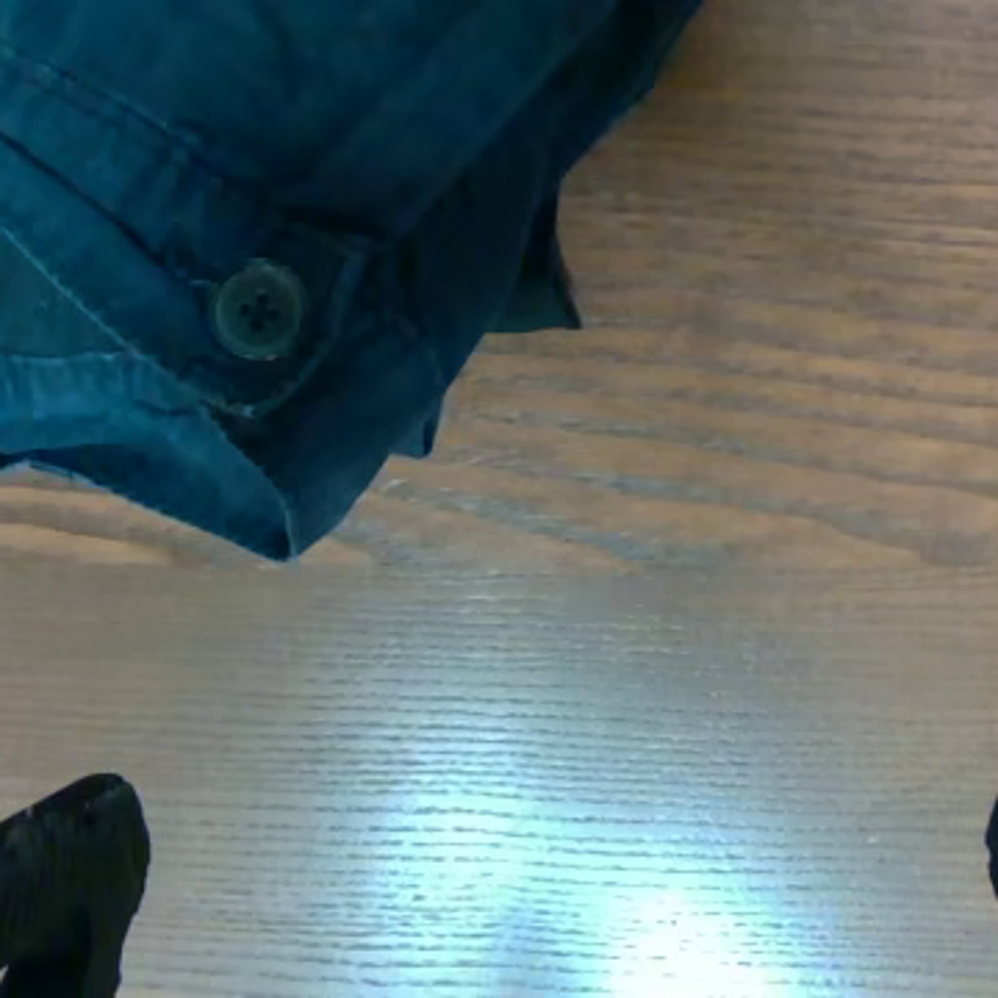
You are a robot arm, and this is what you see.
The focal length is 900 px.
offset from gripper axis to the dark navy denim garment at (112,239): left by 7.4 cm; up by 4.6 cm
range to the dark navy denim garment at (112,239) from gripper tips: 11.8 cm
